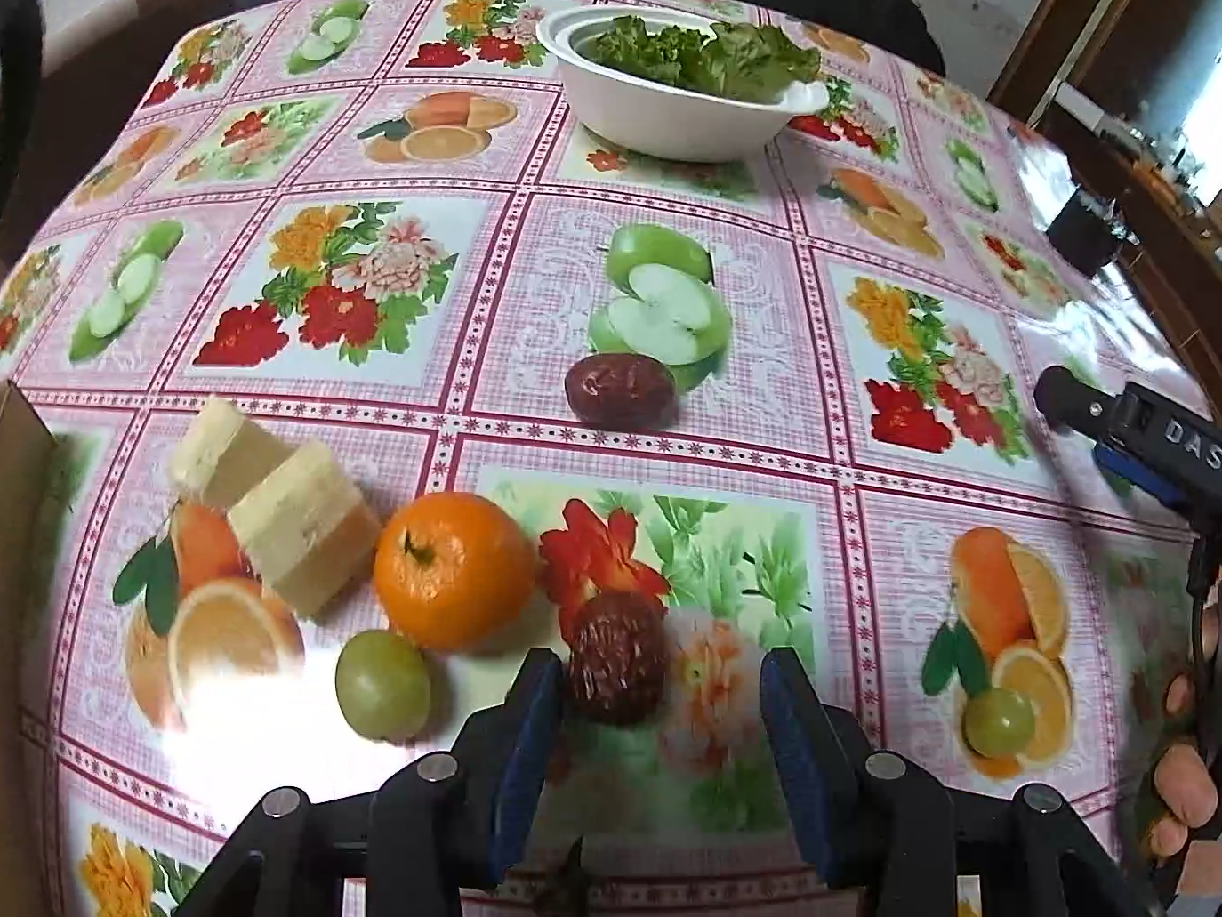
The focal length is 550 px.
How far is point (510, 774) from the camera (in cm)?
7.9
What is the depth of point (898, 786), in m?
0.071
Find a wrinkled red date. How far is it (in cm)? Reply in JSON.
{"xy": [621, 641], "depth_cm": 11.9}
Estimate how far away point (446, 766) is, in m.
0.077
